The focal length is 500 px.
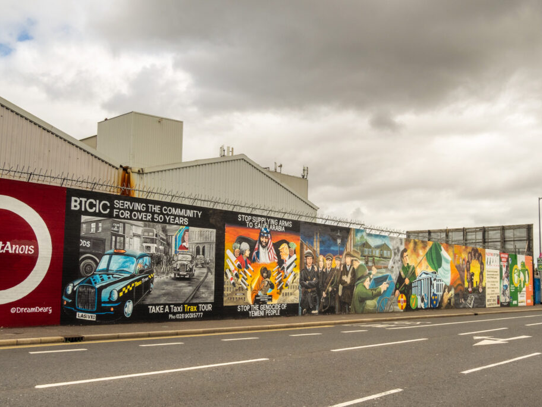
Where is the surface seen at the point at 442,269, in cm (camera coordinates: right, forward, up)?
(1091, 3193, -417)

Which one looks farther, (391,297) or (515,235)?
(515,235)

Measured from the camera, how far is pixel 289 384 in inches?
313

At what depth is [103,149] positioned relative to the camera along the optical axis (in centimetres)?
2692

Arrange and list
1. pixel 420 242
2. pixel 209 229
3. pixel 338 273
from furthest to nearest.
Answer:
pixel 420 242 → pixel 338 273 → pixel 209 229

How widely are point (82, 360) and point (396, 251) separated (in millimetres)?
21331

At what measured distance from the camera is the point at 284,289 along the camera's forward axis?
2180cm

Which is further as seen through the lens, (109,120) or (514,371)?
(109,120)

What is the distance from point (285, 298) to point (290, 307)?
1.81 feet

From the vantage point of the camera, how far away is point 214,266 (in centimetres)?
1919

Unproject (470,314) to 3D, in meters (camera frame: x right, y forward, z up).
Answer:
(11.21, 28.15, -6.24)

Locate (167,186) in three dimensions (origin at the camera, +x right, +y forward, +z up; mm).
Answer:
(-4871, 23314, 783)

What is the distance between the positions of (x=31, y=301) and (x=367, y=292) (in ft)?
54.8

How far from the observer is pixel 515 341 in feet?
49.2

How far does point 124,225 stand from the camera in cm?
1666

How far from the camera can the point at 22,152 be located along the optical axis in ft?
61.9

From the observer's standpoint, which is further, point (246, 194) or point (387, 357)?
point (246, 194)

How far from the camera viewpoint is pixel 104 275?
16036 mm

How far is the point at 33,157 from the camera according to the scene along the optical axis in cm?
1920

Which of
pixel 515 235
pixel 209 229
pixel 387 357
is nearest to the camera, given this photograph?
pixel 387 357

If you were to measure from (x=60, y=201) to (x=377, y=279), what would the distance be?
1710 cm

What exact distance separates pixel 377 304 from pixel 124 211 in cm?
1529

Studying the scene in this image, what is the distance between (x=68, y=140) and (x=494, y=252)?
102ft
